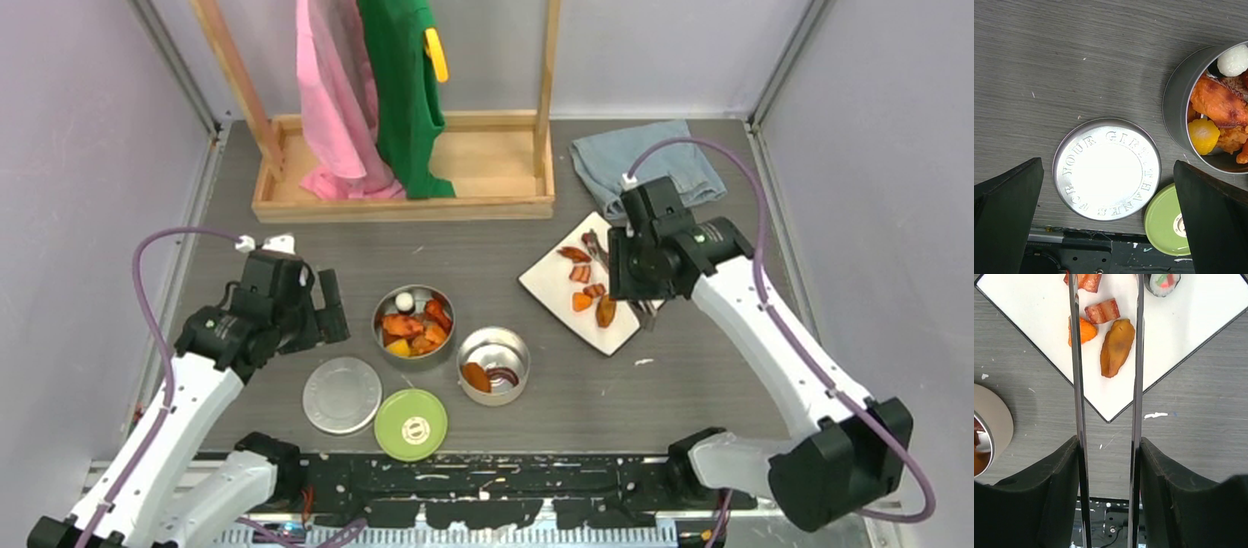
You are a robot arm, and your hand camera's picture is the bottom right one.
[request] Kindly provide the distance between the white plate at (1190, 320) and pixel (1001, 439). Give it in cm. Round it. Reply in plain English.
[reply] The distance of the white plate at (1190, 320) from pixel (1001, 439) is about 27cm.
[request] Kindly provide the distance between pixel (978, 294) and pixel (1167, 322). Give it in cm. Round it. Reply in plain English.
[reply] The distance of pixel (978, 294) from pixel (1167, 322) is about 22cm.
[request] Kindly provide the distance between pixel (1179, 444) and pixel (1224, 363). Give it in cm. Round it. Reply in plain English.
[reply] The distance of pixel (1179, 444) from pixel (1224, 363) is about 12cm.
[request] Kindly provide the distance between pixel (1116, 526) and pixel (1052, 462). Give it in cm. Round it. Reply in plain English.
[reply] The distance of pixel (1116, 526) from pixel (1052, 462) is about 33cm.
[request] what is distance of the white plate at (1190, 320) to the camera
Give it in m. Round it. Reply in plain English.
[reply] The estimated depth of the white plate at (1190, 320) from the camera is 0.25m.
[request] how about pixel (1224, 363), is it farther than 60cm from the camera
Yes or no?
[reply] no
